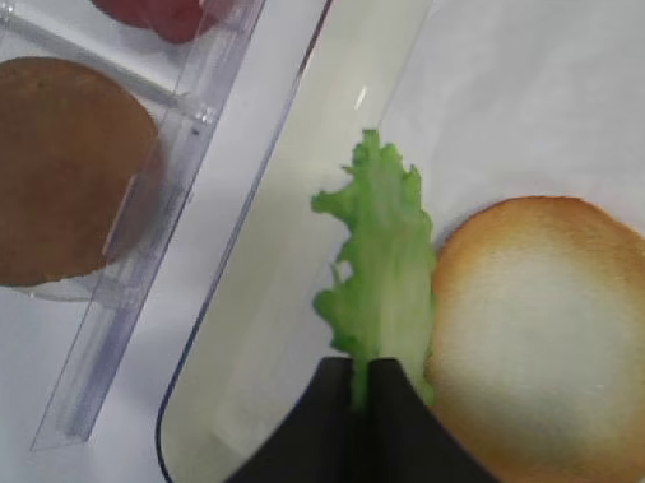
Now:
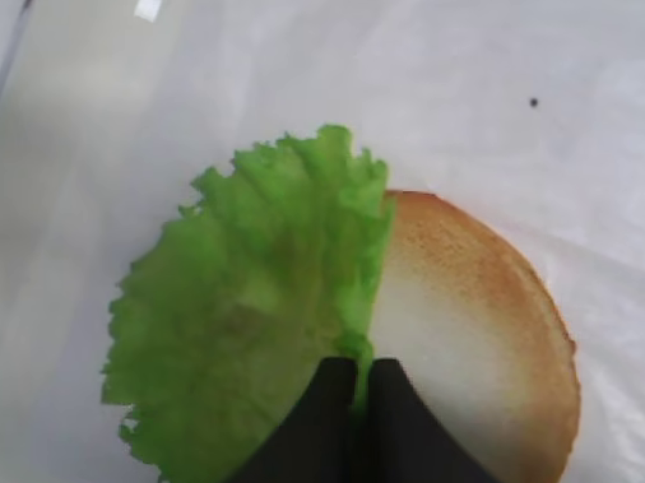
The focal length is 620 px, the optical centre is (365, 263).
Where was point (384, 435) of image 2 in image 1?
on the gripper
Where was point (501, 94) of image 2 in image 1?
[635, 127]
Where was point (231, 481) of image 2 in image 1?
on the gripper
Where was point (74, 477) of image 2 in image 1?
hidden
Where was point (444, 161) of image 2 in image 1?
[588, 178]
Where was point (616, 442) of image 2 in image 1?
out of view
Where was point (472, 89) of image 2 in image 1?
[611, 124]
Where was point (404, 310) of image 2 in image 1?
[556, 285]
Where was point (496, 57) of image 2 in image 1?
[631, 100]
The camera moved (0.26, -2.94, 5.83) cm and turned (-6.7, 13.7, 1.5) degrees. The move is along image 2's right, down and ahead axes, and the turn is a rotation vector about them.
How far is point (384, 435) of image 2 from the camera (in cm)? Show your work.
Match in image 1: it moves with the camera, so can't triangulate
Depth ~ 8.9 cm
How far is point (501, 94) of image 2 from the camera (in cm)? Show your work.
Match in image 1: (635, 127)
Lens distortion: small
Without the rotation = (635, 127) rotated by (6.7, -13.7, -1.5) degrees = (474, 56)
Shift in y = 56 - 94 = -38 px
Pixels from centre = 56 - 263 = -207 px
Depth = (focal length * move down - pixels from centre * move ahead) / shift = (620 * (-2.94) - (-207) * 5.83) / (-38) = (-1822.8 - (-1206.81)) / (-38) = -615.99 / (-38) = 16.2 cm
